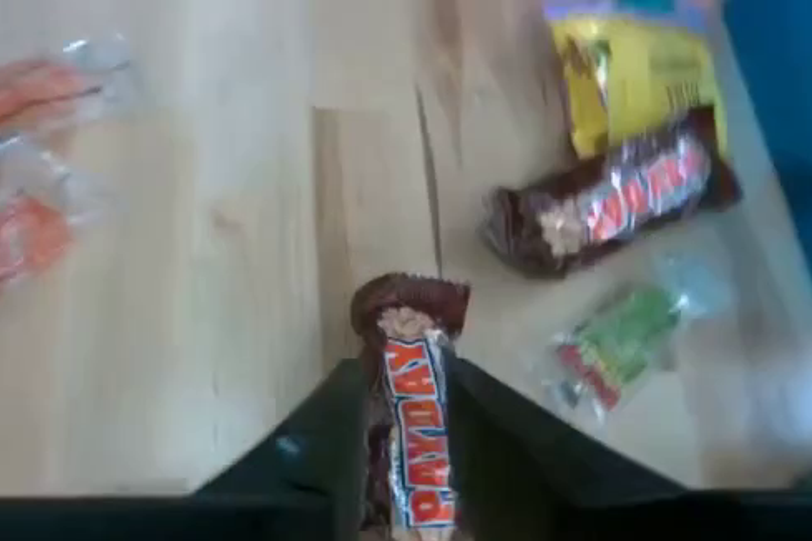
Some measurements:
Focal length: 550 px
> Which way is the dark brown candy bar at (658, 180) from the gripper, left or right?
Right, judging by the image.
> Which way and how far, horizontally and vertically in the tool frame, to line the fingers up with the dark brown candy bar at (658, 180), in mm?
The gripper should go 95 mm right and 27 mm up.
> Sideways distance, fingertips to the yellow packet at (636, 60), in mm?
102 mm right, approximately.
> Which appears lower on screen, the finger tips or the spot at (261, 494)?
In the frame, the spot at (261, 494) appears lower than the finger tips.
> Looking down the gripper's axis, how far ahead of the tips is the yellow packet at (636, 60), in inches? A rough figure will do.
Close to 6 in.
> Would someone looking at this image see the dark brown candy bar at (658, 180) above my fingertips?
Yes.
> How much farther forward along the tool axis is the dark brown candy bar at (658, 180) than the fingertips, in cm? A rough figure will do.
Something like 10 cm.
